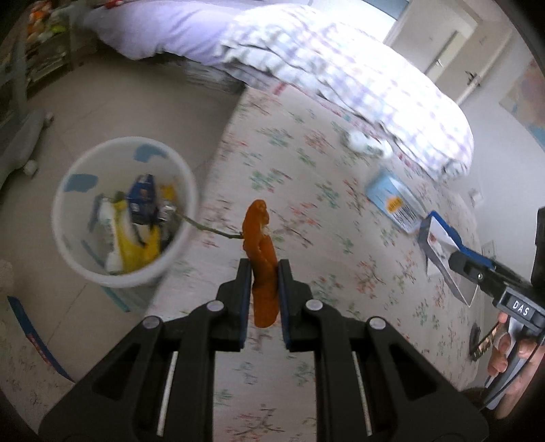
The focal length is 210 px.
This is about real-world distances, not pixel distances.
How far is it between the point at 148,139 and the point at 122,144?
0.039m

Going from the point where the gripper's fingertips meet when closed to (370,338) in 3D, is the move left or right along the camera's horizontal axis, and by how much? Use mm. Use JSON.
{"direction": "right", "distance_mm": 36}

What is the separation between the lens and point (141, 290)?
0.300 m

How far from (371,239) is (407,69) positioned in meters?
0.449

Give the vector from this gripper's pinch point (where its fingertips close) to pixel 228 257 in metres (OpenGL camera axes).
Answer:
(-0.033, -0.006, -0.059)

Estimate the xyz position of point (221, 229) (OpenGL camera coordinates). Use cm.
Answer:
(-4.1, -1.5, -20.0)

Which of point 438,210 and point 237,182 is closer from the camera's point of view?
point 237,182

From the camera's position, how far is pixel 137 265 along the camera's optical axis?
261mm

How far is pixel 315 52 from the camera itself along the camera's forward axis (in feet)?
1.149

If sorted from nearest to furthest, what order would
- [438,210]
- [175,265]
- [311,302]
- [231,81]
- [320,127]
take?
[311,302]
[175,265]
[320,127]
[438,210]
[231,81]

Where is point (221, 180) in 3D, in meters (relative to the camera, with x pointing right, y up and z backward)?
(-0.048, 0.038, -0.231)

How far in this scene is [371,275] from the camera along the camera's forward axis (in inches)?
9.08

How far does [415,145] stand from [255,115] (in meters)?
0.345

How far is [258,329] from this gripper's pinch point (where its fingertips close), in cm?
7.8

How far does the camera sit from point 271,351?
0.524ft

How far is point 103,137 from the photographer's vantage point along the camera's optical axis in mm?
537

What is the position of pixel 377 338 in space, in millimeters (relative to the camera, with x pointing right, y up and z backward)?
(38, -42, -54)

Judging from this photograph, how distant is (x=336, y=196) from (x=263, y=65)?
0.345 meters

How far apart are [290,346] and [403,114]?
461mm

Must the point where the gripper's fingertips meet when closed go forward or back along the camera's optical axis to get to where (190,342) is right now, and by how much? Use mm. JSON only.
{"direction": "back", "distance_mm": 77}

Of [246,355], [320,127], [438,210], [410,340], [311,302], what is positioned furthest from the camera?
[438,210]

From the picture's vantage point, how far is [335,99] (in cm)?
37.4

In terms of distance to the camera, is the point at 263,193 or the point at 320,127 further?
the point at 320,127

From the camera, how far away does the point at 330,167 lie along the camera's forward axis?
295mm

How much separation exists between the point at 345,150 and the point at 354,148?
1.5 centimetres

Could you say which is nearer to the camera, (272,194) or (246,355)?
(246,355)

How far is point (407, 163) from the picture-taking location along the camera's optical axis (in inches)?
15.68
